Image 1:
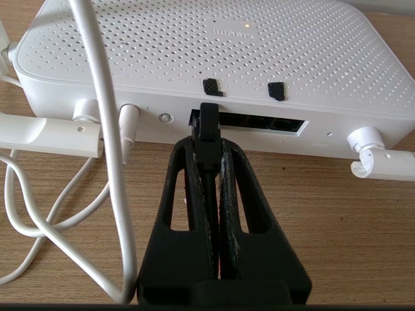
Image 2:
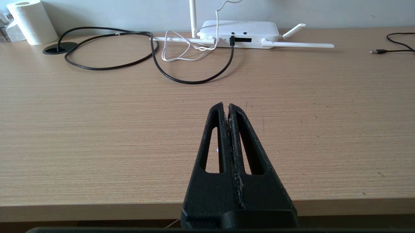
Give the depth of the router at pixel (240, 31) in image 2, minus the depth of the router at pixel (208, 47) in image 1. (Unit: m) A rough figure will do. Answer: 0.40 m
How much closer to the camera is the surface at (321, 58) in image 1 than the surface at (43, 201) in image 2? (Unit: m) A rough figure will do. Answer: 0.09 m
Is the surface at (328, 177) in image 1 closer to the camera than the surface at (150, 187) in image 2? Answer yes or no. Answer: yes
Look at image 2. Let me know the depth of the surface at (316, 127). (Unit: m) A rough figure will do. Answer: 0.32 m
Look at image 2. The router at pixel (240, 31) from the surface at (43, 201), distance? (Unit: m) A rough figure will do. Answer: 0.51 m
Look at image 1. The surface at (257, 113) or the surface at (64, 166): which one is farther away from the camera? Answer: the surface at (64, 166)
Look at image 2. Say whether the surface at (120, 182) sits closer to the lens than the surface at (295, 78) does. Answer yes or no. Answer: yes
